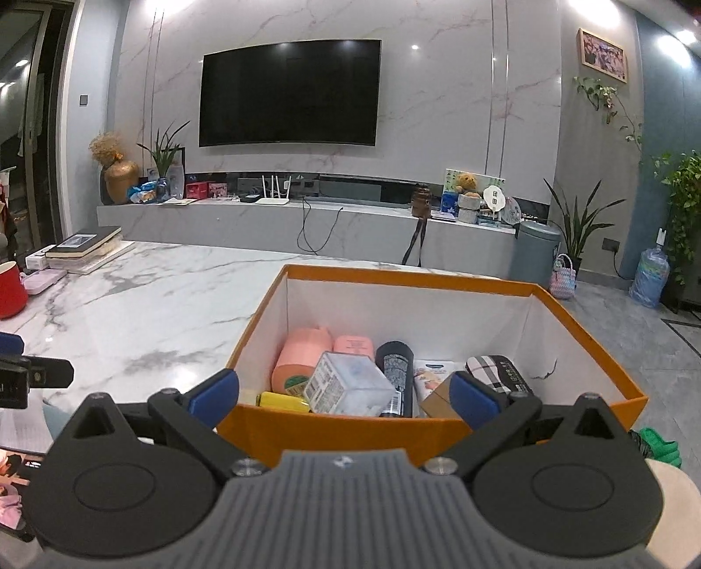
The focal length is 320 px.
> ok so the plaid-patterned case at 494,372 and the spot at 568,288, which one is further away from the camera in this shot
The spot at 568,288
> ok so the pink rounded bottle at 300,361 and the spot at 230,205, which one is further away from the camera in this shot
The spot at 230,205
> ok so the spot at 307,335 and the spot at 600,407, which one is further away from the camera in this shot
The spot at 307,335
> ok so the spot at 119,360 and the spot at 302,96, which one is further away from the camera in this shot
The spot at 302,96
